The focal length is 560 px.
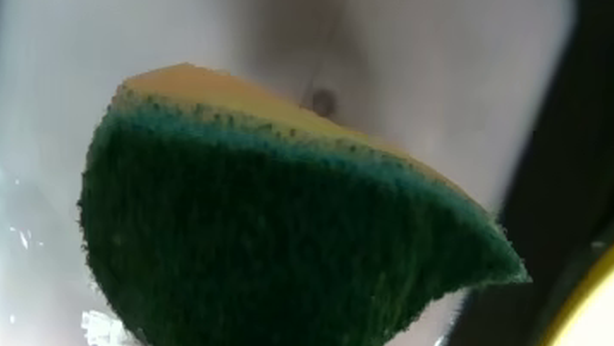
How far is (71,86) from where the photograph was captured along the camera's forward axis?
0.17 meters

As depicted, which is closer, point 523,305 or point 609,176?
point 609,176

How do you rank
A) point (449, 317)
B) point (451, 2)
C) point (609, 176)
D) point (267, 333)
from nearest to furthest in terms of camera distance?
point (267, 333), point (609, 176), point (451, 2), point (449, 317)

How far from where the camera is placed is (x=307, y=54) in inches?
6.88

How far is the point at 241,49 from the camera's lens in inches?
6.82

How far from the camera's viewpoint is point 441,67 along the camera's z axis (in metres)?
0.18

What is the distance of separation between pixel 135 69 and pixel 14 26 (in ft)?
0.13

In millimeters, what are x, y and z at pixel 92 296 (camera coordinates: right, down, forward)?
(-76, 44, 189)

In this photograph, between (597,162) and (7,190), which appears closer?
(597,162)

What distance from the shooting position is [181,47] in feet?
0.56

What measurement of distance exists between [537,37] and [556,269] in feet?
0.23

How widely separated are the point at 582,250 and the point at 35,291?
0.597 ft

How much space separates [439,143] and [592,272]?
0.205ft

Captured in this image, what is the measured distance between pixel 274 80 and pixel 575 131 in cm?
8.9

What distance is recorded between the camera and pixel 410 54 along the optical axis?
6.95 inches

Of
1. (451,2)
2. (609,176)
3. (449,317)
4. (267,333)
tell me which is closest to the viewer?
(267,333)

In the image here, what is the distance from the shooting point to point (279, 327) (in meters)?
0.07

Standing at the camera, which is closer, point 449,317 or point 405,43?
point 405,43

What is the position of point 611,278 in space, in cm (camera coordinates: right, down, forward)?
(9.4, 3.3, 17.8)

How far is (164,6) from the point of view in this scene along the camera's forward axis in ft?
0.55

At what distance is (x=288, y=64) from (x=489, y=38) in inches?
2.40

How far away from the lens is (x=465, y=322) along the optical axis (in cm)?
19.4

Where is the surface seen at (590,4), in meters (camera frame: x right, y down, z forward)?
(0.079, -0.047, 0.167)
